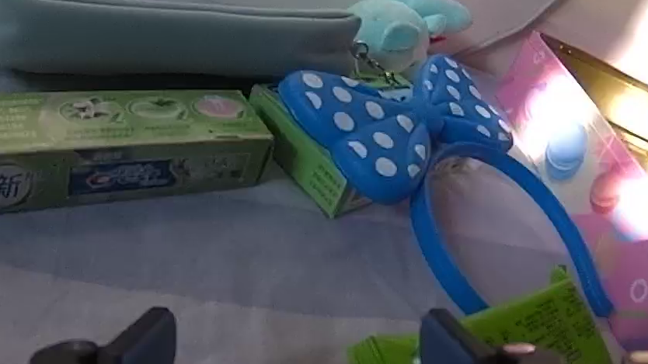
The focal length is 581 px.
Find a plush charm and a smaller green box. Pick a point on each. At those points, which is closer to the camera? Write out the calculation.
Plush charm: at (406, 17), depth ≈ 39.3 cm
Smaller green box: at (314, 167), depth ≈ 28.2 cm
Comparison: 28.2 < 39.3
Closer: smaller green box
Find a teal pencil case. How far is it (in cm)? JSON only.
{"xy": [154, 34], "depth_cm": 25.7}
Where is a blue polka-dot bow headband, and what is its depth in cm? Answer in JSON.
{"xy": [387, 128], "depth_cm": 27.8}
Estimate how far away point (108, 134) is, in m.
0.225
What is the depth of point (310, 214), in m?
0.280
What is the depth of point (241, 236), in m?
0.252
